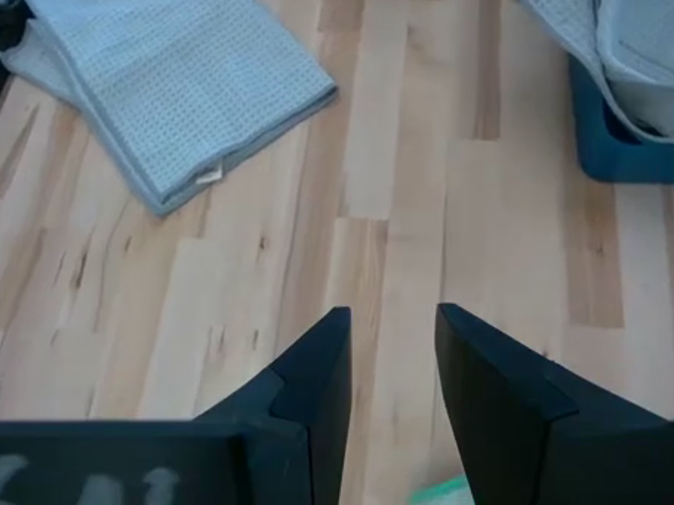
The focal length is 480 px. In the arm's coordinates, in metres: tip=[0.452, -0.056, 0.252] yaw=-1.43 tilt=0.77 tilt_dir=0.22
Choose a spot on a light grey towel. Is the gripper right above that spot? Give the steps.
Light grey towel: pixel (188, 77)
Going straight down, the gripper lands at: (391, 413)
Offset right in the picture ≈ -0.181 m
Offset up in the picture ≈ 0.304 m
Picture right, in the arm's axes = (cos(yaw), sin(yaw)) = (cos(-1.43), sin(-1.43)) = (0.140, -0.990)
Picture up, in the arm's axes = (-sin(yaw), cos(yaw)) = (0.990, 0.140)
Move = offset right * picture right + offset up * picture up = -0.181 * (0.140, -0.990) + 0.304 * (0.990, 0.140) = (0.276, 0.222) m
Target = tip + move = (0.452, -0.056) + (0.276, 0.222) = (0.728, 0.166) m
Length of the move = sqrt(0.276^2 + 0.222^2) = 0.354 m
Lined up (within 0.02 m)? 0.354 >= 0.02, so no
